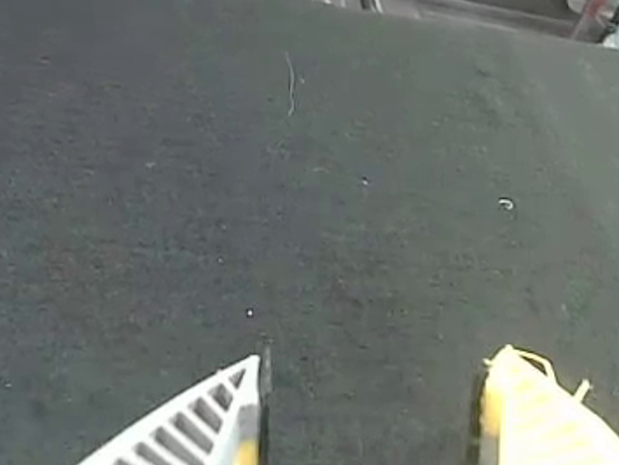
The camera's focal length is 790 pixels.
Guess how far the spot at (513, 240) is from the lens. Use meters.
I'd say 0.311 meters.
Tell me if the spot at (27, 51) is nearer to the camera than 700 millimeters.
Yes
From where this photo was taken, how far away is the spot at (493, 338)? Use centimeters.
Around 27.9 centimeters.
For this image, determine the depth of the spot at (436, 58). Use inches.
Estimated at 14.7 inches.
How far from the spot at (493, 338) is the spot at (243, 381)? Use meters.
It comes to 0.180 meters.
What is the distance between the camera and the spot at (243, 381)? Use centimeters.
Approximately 11.5 centimeters.
